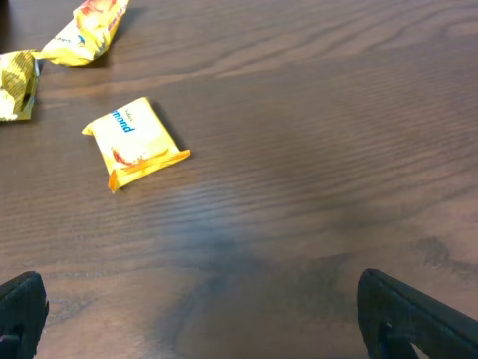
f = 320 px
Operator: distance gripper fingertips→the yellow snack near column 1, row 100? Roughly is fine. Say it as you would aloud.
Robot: ten inches
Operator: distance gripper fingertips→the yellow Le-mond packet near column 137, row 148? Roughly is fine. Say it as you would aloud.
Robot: six inches
